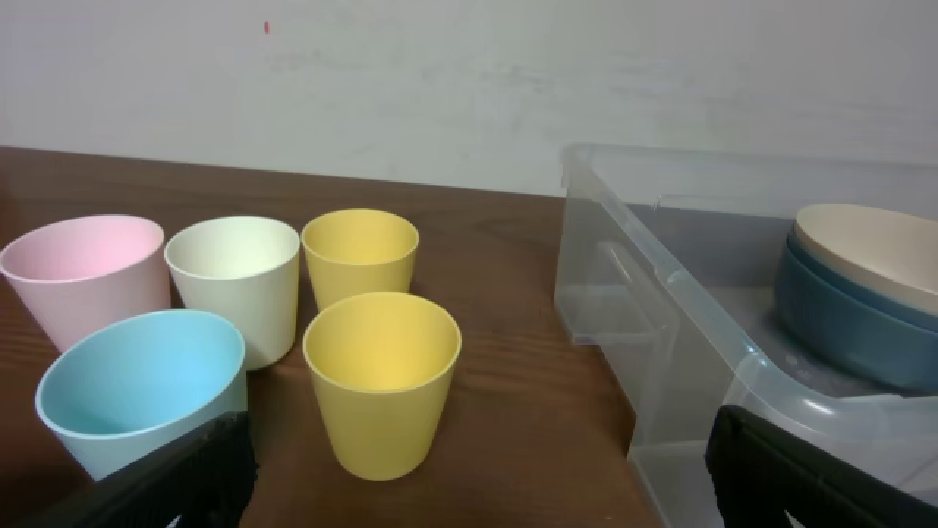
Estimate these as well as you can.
Input: Which half, top or bottom, does the pale white cup seen at (x=232, y=255) occupy after the frame is given a three-quarter turn clockwise?
Output: bottom
Input: Suppose the yellow cup seen at (x=383, y=339) stays put and the gripper edges right from the camera's view. Does the gap between them shrink?
Output: no
Input: A vertical line sweeps across the photo from right to left. Which does it reach last, the pale white cup seen at (x=232, y=255) or the yellow cup seen at (x=383, y=339)?
Output: the pale white cup
Input: Would the centre of the photo get closer to the blue bowl seen at (x=884, y=349) if the blue bowl seen at (x=884, y=349) were nudged slightly leftward?
Output: yes
